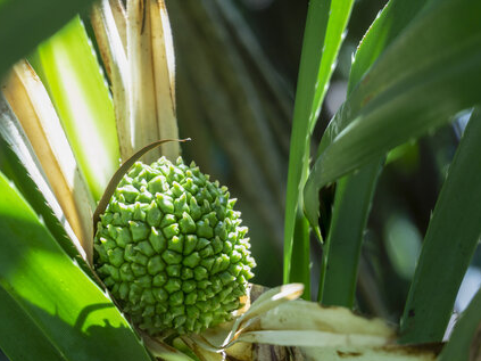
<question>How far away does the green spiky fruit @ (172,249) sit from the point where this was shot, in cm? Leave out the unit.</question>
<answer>87</answer>
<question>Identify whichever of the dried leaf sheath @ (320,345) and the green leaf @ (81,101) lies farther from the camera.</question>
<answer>green leaf</answer>
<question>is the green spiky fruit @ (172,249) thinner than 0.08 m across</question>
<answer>no</answer>
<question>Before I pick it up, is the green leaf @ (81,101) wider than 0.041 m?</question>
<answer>yes</answer>
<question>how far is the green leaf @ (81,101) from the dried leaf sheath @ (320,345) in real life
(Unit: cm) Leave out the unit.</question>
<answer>34</answer>
